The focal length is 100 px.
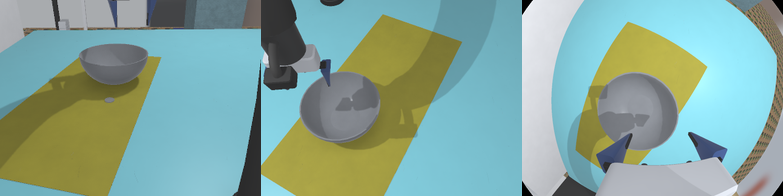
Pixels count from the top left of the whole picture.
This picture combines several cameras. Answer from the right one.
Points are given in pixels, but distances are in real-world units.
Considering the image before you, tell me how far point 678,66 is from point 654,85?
0.09 m

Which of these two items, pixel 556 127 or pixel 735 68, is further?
pixel 556 127

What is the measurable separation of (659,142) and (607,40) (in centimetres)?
33.3

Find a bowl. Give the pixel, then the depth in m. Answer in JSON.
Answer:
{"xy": [638, 110], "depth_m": 0.271}

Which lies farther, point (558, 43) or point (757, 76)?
point (558, 43)

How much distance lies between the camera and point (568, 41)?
24.2 cm

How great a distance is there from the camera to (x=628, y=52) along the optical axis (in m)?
0.25

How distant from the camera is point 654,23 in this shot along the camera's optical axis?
23.1 cm

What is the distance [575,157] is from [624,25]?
2.194ft

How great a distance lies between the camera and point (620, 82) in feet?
0.72

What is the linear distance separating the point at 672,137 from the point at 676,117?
0.12m

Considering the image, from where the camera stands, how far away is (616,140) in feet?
0.72

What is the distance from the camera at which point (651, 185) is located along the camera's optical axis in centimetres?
3.8

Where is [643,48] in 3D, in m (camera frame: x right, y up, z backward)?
(-0.026, 0.139, -0.245)

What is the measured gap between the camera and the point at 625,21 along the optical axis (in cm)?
23.1

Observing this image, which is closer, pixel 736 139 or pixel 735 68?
pixel 735 68

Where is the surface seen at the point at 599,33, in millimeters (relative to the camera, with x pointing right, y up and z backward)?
(-180, 219, -239)

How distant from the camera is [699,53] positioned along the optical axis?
24.1 centimetres
